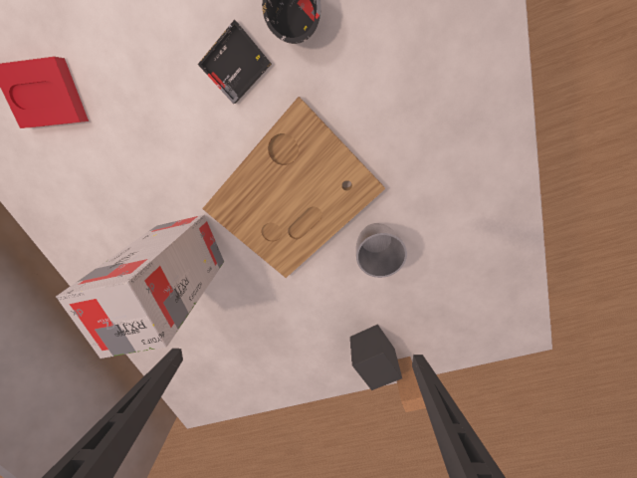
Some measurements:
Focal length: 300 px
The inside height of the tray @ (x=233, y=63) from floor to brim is 0.8 centimetres.
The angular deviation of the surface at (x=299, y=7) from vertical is 90°.
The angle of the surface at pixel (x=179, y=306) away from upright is 0°.
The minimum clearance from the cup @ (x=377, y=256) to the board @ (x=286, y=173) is 2.4 centimetres.
